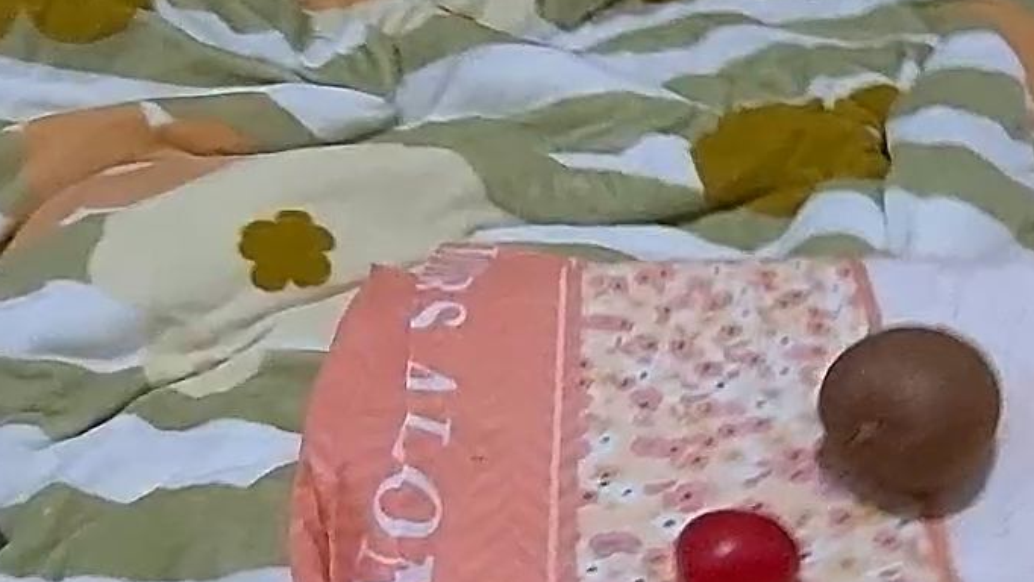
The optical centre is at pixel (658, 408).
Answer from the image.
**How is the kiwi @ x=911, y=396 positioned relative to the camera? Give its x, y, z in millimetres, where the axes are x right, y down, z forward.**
(77, -14, 325)

